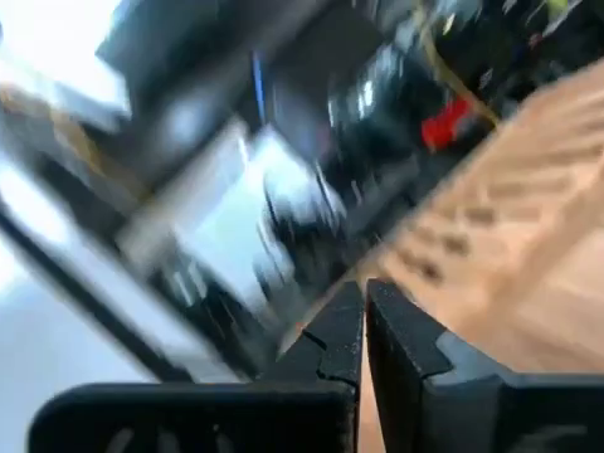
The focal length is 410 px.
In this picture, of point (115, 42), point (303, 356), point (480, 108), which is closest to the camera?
point (303, 356)

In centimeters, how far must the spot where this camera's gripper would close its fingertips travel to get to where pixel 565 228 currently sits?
15.9

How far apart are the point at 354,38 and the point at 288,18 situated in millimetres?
519

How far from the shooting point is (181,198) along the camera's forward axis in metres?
3.199

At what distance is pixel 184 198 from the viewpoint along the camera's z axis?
319.9cm

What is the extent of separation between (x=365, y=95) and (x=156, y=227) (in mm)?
1907

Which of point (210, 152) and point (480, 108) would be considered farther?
point (210, 152)

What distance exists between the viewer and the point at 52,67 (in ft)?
8.971

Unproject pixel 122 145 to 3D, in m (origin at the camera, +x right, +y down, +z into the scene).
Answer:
(-1.343, -0.611, 3.141)

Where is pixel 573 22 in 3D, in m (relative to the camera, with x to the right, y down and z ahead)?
(1.619, -1.222, 2.330)

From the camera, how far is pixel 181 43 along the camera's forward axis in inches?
121.68

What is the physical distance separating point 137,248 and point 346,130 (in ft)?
6.104

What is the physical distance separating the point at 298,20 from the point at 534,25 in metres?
1.637

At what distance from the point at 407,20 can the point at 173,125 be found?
1.905 meters

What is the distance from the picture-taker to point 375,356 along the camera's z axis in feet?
0.283

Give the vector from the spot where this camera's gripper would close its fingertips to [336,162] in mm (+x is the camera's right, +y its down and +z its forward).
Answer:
(257, -510, 3050)

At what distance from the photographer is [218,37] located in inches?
122.14

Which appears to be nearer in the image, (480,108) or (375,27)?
(480,108)

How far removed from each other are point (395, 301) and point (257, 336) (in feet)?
10.889

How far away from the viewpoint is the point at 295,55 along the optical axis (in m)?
3.130

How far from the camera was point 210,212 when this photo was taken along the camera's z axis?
320.9 cm

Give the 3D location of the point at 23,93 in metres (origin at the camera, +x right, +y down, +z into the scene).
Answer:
(-1.785, -0.852, 2.703)

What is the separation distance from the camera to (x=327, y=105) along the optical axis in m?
3.147

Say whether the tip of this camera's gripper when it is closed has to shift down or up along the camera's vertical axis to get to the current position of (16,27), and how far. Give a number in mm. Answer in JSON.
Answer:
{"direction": "up", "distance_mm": 1233}

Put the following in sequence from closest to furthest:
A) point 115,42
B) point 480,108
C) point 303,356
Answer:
point 303,356
point 480,108
point 115,42

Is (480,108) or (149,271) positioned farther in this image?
(149,271)

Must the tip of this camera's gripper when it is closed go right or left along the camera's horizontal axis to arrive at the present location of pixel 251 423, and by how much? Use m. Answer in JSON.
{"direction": "left", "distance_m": 0.021}
